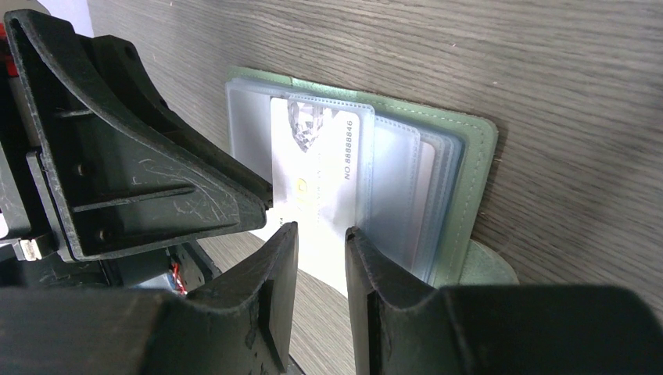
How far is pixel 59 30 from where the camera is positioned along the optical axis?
0.133 meters

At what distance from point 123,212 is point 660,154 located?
189 millimetres

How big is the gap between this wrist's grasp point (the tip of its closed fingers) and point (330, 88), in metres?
0.064

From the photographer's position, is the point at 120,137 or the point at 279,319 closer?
the point at 279,319

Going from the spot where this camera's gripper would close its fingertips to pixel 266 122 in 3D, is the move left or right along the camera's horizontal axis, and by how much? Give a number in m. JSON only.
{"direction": "left", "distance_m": 0.028}

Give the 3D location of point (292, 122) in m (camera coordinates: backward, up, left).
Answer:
(-0.157, 0.032, 0.016)

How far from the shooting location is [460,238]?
12.0cm

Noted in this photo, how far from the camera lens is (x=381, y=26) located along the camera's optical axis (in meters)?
0.123

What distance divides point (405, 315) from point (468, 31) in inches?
3.64

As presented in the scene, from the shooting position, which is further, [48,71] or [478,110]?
[48,71]

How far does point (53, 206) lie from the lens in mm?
138

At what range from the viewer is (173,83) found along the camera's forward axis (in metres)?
0.280

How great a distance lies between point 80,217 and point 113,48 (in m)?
0.087

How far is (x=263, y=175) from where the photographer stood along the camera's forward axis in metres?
0.189

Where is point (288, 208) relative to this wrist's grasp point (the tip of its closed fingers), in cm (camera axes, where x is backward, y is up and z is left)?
(-2.7, 0.9, 1.7)

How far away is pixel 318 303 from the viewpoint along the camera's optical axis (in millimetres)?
207

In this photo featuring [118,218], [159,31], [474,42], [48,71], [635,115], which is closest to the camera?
[635,115]

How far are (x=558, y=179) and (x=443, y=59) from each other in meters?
0.050

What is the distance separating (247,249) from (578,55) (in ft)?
0.765

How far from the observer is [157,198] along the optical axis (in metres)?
0.153

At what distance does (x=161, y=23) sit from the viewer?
268mm

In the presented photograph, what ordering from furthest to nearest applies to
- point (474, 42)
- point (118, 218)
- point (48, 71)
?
1. point (118, 218)
2. point (48, 71)
3. point (474, 42)

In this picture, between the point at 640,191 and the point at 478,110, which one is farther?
the point at 478,110

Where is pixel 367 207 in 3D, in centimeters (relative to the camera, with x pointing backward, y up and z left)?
(-14.3, -0.7, -1.7)

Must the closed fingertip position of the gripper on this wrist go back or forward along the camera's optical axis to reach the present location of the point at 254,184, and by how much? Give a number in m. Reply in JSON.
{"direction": "forward", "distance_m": 0.026}

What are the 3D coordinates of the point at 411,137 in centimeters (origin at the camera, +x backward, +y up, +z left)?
(-11.9, 1.9, -3.0)
